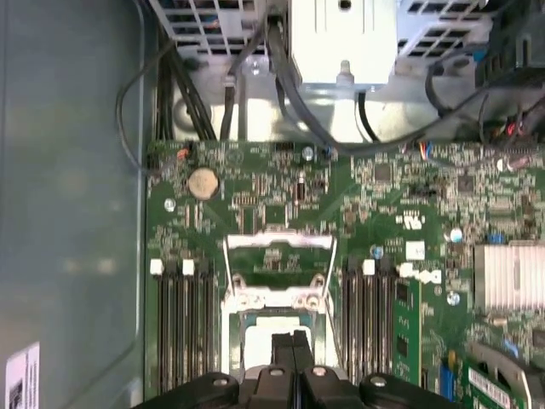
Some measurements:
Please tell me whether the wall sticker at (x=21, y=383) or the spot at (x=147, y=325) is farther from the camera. The spot at (x=147, y=325)
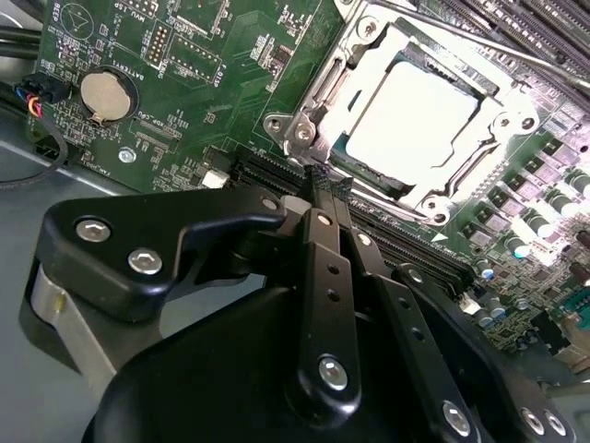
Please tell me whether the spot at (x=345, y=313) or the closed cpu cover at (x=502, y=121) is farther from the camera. The closed cpu cover at (x=502, y=121)
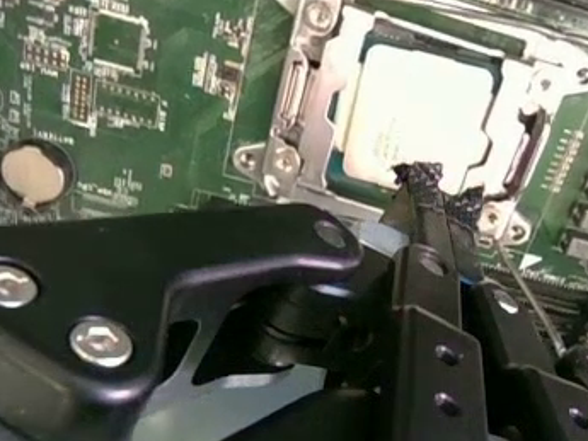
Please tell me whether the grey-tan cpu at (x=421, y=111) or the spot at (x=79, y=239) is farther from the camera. The grey-tan cpu at (x=421, y=111)
